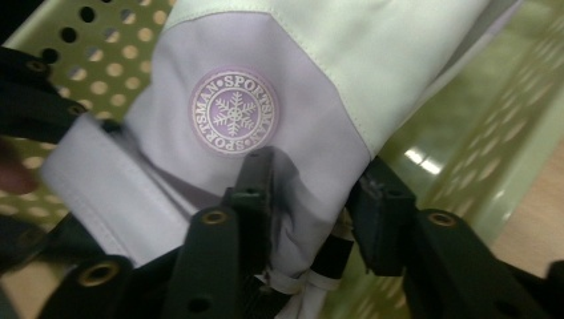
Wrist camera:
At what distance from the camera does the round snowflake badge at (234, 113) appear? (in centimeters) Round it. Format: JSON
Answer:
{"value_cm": 9}
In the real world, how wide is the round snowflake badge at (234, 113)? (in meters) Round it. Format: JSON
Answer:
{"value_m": 0.03}
